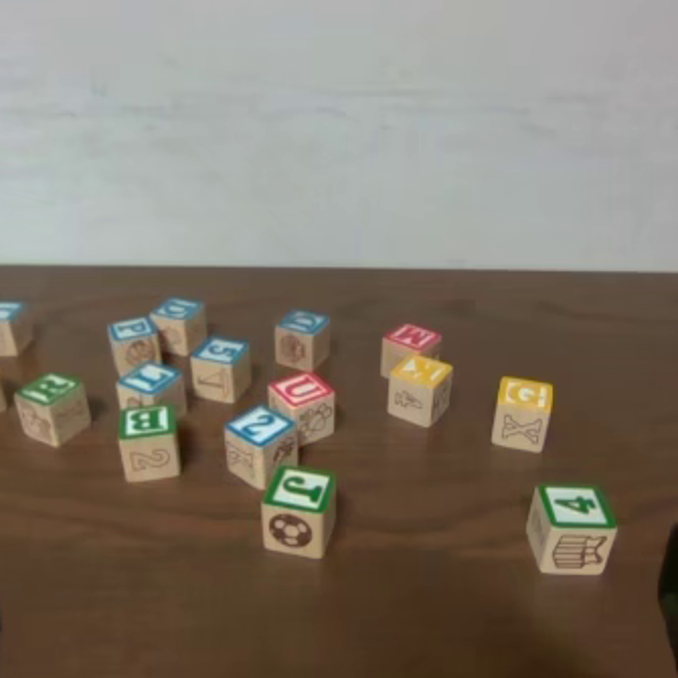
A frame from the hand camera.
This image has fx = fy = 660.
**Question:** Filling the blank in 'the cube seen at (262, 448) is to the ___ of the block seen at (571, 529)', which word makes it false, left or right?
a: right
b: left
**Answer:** a

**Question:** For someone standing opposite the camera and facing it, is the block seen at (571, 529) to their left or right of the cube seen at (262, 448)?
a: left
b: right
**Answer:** a

